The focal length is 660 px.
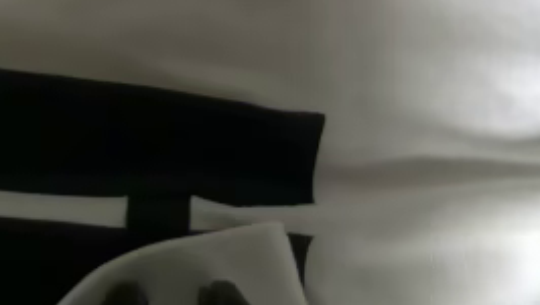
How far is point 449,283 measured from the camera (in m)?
0.128

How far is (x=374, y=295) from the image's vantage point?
124 mm

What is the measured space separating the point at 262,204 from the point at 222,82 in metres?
0.022

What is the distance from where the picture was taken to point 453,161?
126mm

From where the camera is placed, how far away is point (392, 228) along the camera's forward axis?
0.404 ft

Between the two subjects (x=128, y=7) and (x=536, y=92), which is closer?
(x=128, y=7)

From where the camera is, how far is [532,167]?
0.130 meters

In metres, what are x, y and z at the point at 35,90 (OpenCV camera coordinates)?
(-0.039, -0.010, 0.105)

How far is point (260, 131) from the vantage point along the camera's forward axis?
115mm

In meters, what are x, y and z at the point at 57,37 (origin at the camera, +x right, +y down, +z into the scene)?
(-0.036, -0.019, 0.106)

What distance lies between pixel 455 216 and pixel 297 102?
36mm

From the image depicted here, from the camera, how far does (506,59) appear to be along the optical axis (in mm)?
129

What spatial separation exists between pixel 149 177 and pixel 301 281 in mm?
33

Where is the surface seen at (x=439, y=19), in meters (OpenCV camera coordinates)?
(0.031, -0.025, 0.125)

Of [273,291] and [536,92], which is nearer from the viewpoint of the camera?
[273,291]

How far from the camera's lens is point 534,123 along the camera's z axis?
0.131 m

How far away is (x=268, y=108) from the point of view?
4.57 inches

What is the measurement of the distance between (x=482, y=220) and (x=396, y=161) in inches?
0.75

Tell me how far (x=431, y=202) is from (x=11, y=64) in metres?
0.078
